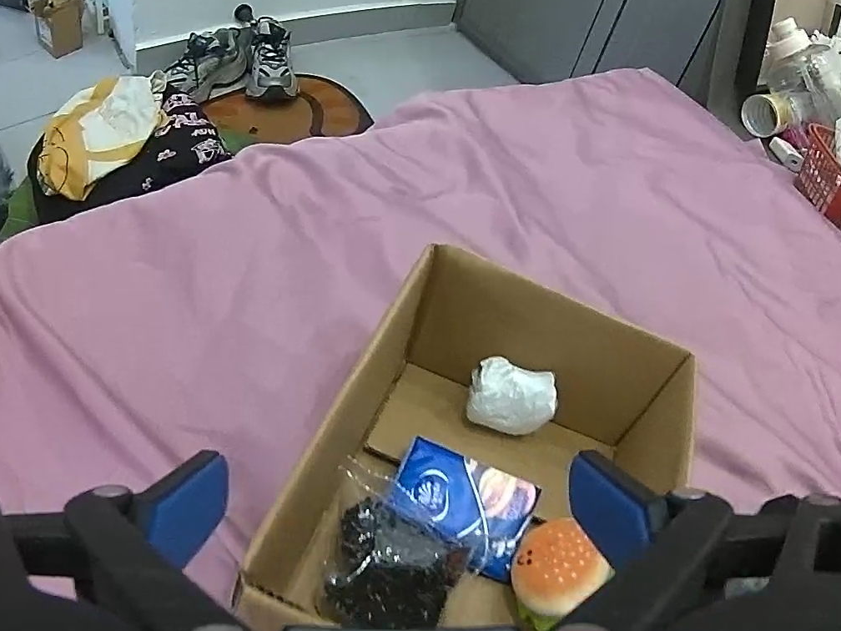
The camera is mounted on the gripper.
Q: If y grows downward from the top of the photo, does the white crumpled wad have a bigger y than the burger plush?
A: no
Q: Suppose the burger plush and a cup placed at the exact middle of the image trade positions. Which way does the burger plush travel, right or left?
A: left
